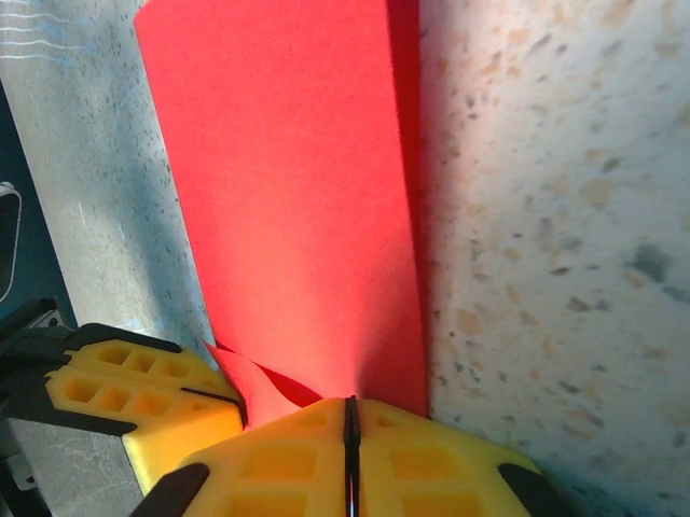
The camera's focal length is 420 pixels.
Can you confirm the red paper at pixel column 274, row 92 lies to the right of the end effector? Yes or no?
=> no
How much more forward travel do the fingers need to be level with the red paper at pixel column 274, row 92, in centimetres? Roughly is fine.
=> The forward distance from the fingertips along the approach axis to the red paper at pixel column 274, row 92 is 2 centimetres.
